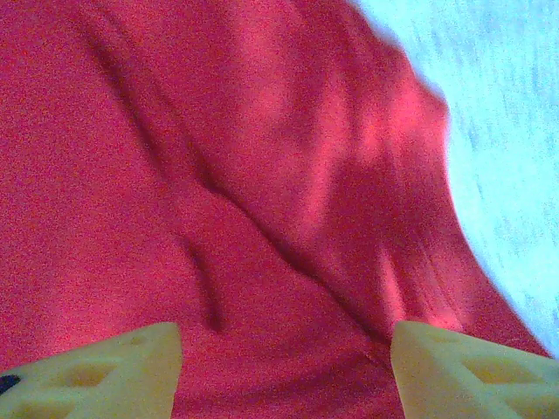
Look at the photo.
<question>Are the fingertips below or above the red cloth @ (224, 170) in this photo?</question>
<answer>below</answer>
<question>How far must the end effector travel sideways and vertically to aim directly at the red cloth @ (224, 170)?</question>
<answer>left: 0.028 meters / up: 0.020 meters</answer>
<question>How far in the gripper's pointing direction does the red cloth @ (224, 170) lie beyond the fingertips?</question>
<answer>0.081 meters</answer>
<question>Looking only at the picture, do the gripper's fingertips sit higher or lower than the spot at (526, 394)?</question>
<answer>higher</answer>
